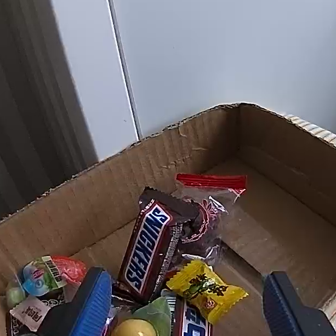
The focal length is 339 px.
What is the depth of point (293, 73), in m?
0.36
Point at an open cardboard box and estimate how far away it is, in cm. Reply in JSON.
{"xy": [319, 162], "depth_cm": 23.8}
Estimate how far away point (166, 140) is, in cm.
26.0
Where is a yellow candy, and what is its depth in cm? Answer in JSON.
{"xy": [207, 288], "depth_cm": 19.3}
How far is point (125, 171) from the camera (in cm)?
25.0
